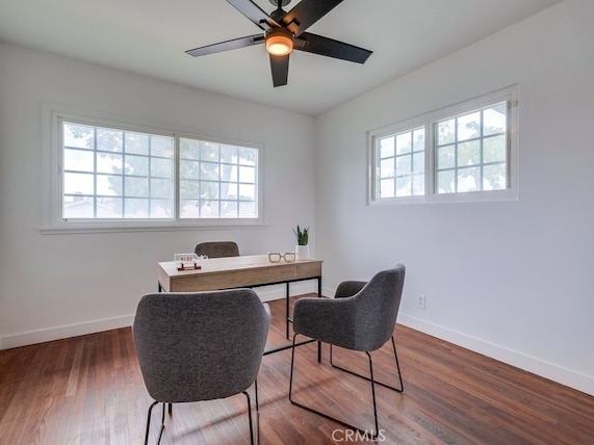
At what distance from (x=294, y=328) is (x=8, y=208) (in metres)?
2.63

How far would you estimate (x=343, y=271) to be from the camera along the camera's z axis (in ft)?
12.6

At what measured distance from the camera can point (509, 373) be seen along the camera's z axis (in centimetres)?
217

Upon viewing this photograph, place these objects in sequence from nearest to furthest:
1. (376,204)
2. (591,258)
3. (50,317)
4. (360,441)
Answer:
(360,441) < (591,258) < (50,317) < (376,204)

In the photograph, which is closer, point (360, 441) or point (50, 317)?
point (360, 441)

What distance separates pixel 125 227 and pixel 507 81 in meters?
3.60

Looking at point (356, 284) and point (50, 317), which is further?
point (50, 317)

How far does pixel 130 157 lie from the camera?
9.87 ft

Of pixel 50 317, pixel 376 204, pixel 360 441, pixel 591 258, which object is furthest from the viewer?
pixel 376 204

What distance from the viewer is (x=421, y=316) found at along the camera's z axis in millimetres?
2965

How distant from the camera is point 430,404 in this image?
1791 millimetres

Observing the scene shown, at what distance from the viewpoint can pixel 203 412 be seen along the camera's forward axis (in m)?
1.70

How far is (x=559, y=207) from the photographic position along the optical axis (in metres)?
2.07

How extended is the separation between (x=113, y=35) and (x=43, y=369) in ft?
8.65

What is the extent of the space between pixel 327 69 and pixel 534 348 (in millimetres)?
2918

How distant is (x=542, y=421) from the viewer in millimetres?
1669

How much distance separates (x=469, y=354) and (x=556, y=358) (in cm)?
55

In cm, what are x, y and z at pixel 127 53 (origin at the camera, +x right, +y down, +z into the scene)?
(-152, -152, 261)

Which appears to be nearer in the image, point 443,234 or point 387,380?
point 387,380

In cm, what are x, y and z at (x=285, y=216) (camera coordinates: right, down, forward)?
(-16, -8, 408)

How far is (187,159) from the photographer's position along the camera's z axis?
131 inches

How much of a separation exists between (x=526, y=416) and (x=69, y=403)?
2680 millimetres

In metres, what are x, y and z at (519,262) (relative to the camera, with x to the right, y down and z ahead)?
(1.68, 0.30, 2.27)
